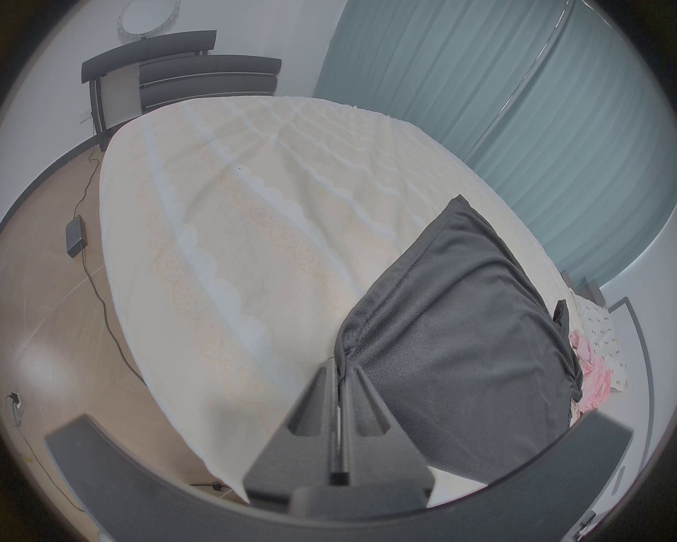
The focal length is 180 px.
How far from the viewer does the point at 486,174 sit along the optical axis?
1.047m

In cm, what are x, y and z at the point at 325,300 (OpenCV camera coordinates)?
(-0.7, 1.9, 11.8)

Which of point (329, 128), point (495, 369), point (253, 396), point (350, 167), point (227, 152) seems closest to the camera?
point (253, 396)

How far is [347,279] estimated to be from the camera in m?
0.131

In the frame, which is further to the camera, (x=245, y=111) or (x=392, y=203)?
(x=245, y=111)

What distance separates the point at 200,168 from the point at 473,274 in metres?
0.335

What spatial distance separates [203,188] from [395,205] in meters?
0.211

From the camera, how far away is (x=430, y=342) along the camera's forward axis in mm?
128

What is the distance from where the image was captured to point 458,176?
0.515 meters

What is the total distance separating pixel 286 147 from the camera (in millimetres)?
211

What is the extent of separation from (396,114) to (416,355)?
6.105ft

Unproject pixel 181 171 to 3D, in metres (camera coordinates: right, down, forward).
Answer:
(-0.155, -0.098, 0.133)

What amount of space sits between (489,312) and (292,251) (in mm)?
224

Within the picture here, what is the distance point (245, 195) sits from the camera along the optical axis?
143 mm

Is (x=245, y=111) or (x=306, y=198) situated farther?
(x=245, y=111)

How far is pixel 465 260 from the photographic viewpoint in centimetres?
20.4

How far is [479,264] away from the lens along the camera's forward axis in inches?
8.31

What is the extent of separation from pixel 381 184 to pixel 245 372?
0.257m

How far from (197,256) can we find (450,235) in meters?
0.279

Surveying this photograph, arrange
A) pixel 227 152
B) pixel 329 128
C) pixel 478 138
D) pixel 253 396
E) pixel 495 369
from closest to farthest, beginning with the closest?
pixel 253 396, pixel 495 369, pixel 227 152, pixel 329 128, pixel 478 138

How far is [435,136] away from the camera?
1135 millimetres

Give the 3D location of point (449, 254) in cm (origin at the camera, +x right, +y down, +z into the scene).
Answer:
(13.5, -1.9, 19.9)

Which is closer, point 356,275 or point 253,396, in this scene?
point 253,396
